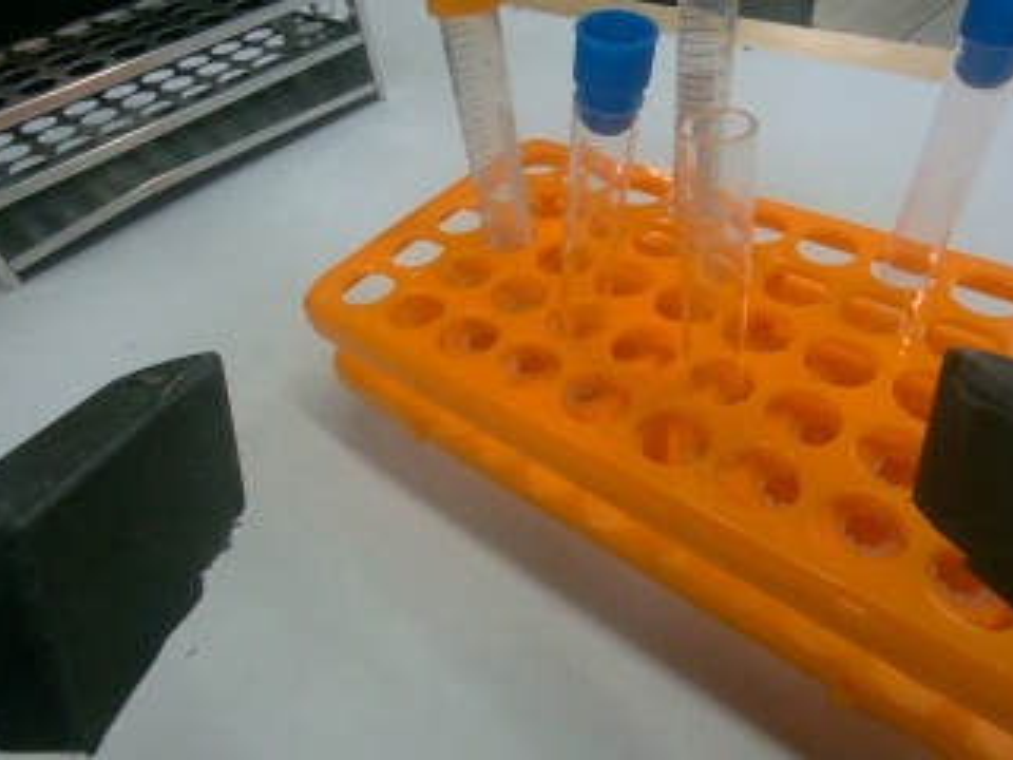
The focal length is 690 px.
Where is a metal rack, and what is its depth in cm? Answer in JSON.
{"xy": [52, 131], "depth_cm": 34.4}
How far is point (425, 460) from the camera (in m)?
0.232
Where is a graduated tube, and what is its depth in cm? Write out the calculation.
Position in the image: (498, 172)
Endpoints: (462, 126), (515, 118)
Span in pixels = sqrt((515 - 462)^2 + (126 - 118)^2) = 54 px
Real span ≈ 1.6 cm
Depth = focal length * real span / span in pixels = 690 * 1.6 / 54 = 20.4 cm
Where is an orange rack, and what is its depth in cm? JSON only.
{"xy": [736, 482], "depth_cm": 15.8}
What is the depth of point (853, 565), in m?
0.137
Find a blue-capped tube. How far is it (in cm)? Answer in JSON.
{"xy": [615, 33], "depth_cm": 13.4}
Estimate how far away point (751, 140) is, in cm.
12.9
